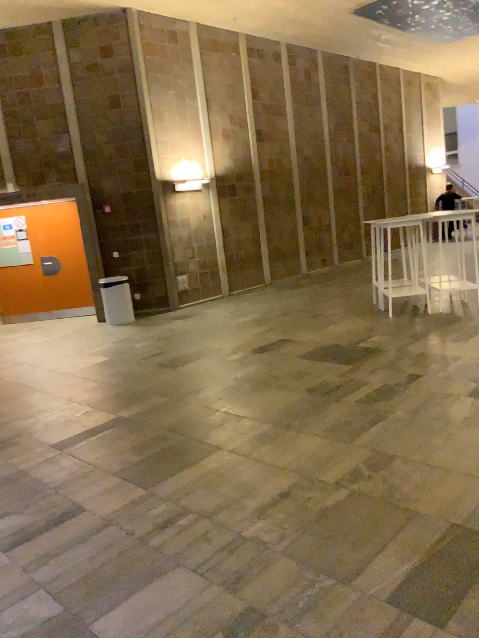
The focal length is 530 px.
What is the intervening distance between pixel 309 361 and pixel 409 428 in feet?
5.57

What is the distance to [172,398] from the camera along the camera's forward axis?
4.38 meters

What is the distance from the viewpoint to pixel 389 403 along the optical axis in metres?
3.74

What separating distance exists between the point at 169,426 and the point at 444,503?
1.98 meters

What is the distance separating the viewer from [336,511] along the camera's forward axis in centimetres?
252

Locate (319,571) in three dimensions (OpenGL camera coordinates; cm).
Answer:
(33, -104, -213)

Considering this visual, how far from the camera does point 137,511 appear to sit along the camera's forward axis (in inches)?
108

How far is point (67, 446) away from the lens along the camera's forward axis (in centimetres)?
368

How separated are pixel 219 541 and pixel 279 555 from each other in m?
0.30

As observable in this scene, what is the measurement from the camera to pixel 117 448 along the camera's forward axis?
11.6 feet

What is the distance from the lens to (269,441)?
133 inches

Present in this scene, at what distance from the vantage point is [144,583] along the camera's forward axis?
7.16ft

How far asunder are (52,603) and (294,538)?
104 cm

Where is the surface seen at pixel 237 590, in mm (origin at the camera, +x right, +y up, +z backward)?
(-5, -1091, -2074)

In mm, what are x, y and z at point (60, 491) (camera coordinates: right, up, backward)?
(-1027, -1031, -3051)

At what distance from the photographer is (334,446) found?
3.20 meters
